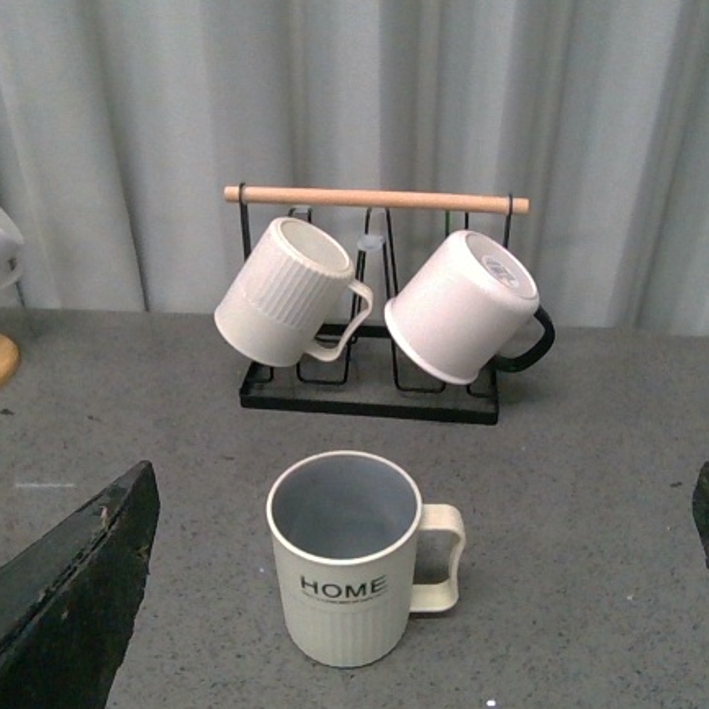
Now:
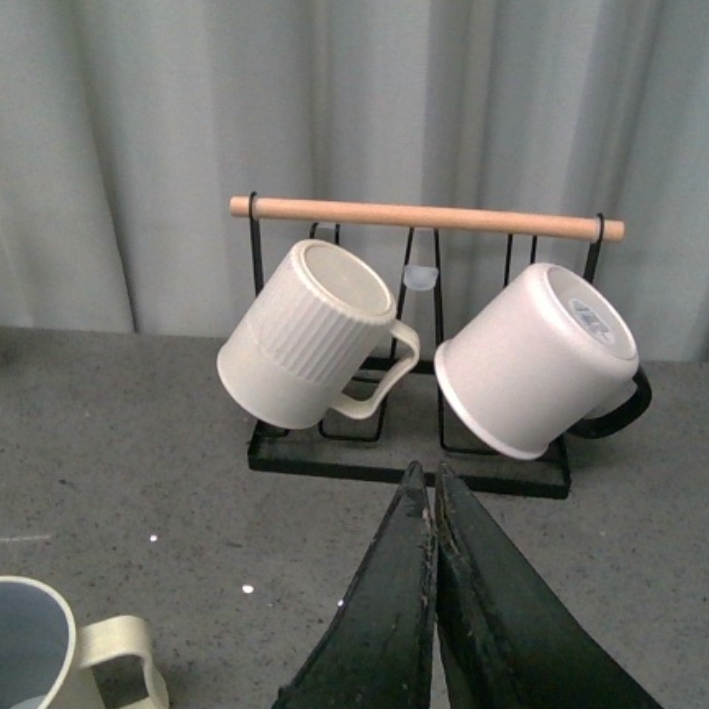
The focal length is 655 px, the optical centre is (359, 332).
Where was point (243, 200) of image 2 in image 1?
[234, 189]
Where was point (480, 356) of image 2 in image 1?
[417, 301]
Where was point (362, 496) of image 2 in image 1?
[331, 425]
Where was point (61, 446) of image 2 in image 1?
[88, 393]
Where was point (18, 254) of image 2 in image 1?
[50, 244]
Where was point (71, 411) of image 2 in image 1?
[95, 369]
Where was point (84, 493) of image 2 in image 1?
[108, 425]
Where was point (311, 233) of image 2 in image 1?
[289, 214]
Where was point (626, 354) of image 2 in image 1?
[527, 295]
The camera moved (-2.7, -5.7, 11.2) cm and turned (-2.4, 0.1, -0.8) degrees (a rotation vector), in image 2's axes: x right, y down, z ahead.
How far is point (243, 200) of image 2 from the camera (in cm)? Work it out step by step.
Same point in image 1: (234, 189)
Lens distortion: small
Without the rotation = (234, 189) rotated by (2.4, -0.1, 0.8) degrees = (234, 158)
Disparity in y = 158 - 200 = -42 px
Pixels from centre = 158 - 332 = -174 px
Depth = (focal length × move down - pixels from centre × move ahead) / disparity = (655 × (-5.7) - (-174) × 11.2) / (-42) = (-3733.5 - (-1948.8)) / (-42) = -1784.7 / (-42) = 42.5 cm
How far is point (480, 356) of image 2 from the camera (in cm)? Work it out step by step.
Same point in image 1: (417, 301)
Lens distortion: small
Without the rotation = (417, 301) rotated by (2.4, -0.1, 0.8) degrees = (417, 274)
Disparity in y = 274 - 356 = -82 px
Pixels from centre = 274 - 332 = -58 px
Depth = (focal length × move down - pixels from centre × move ahead) / disparity = (655 × (-5.7) - (-58) × 11.2) / (-82) = (-3733.5 - (-649.6)) / (-82) = -3083.9 / (-82) = 37.6 cm
